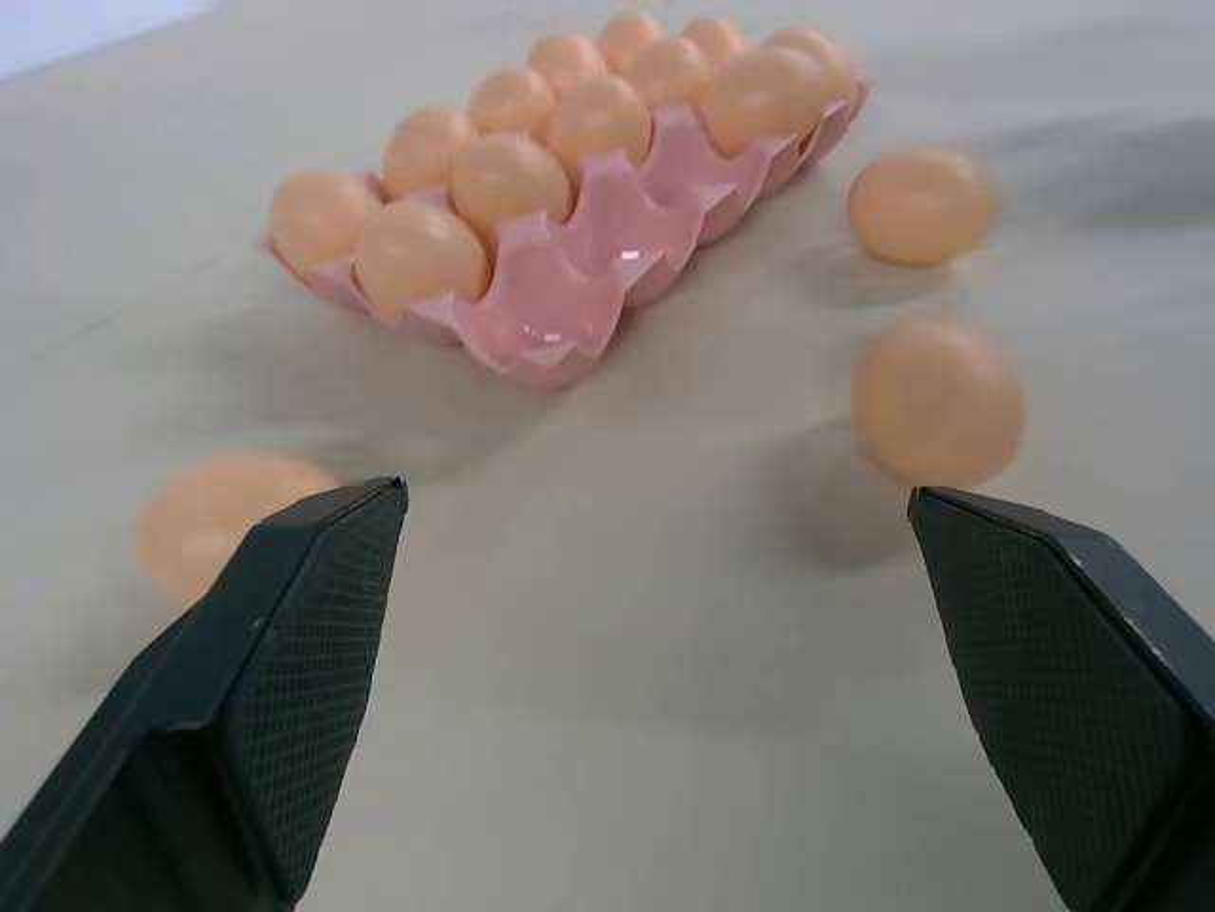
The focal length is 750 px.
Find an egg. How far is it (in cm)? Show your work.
Pixel: (921, 204)
Endpoints: (847, 208), (997, 208)
Size in the image = 997 - 847 = 150 px
Actual size ~ 4.7 cm
Depth = focal length * actual size / size in the image = 750 * 4.7 / 150 = 23.5 cm
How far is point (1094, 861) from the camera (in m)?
0.065
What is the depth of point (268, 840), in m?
0.062
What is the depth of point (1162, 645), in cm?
6.1
